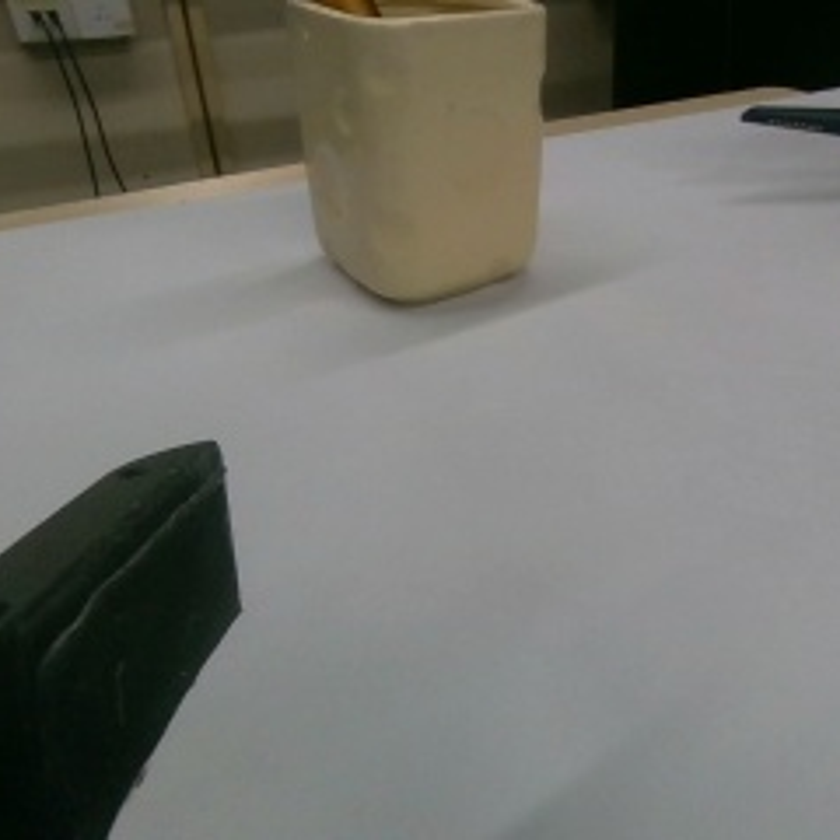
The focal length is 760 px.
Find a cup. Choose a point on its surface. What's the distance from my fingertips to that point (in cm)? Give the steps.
Where the fingertips would meet: at (573, 470), depth ≈ 11.4 cm
Cup: at (418, 78), depth ≈ 26.1 cm
Forward = object depth - fingertip depth = 26.1 - 11.4 = 14.7 cm
Right of the fingertips ≈ -4.1 cm
Down from the fingertips ≈ -12.5 cm
Total distance = √(forward² + right² + down²) = √(14.7² + (-4.1)² + (-12.5)²) = 19.7 cm
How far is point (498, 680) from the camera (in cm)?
17.3
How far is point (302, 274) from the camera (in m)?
0.34
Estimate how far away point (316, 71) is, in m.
0.28
